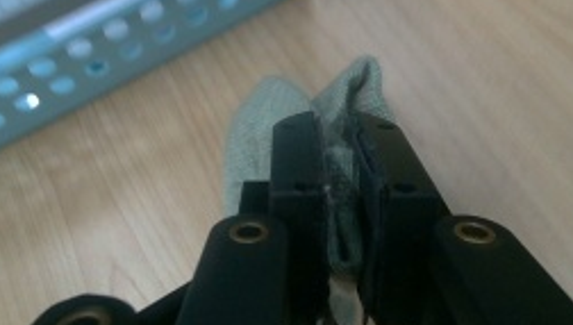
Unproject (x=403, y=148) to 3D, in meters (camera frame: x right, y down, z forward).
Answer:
(0.022, -0.003, 0.093)

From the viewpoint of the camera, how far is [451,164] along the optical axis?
19.7 centimetres

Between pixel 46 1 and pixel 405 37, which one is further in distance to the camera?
pixel 405 37

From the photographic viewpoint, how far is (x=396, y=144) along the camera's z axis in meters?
0.095

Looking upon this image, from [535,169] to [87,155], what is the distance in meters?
0.182

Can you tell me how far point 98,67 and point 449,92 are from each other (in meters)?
0.145

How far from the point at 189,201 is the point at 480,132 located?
0.395ft

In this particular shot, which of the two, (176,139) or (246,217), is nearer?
(246,217)

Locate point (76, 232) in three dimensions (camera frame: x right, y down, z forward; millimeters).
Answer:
(-83, 28, 197)

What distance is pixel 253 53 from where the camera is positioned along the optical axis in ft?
0.715

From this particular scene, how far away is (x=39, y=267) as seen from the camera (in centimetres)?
19.3

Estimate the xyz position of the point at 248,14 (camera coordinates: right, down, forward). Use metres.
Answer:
(-0.017, -0.067, 0.220)

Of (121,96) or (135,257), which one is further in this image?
(121,96)

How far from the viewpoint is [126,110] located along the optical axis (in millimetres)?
213

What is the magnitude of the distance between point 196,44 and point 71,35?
0.059 meters

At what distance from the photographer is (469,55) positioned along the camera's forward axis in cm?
21.2

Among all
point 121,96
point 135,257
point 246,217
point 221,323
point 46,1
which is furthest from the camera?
point 121,96

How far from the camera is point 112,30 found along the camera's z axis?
0.180 meters

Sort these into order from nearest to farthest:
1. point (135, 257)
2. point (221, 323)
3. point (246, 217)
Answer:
point (221, 323) → point (246, 217) → point (135, 257)

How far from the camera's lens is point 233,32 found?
0.222 meters

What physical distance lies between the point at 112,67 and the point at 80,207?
59 mm

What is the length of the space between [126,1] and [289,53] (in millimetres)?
75

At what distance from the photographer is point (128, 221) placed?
0.646 ft
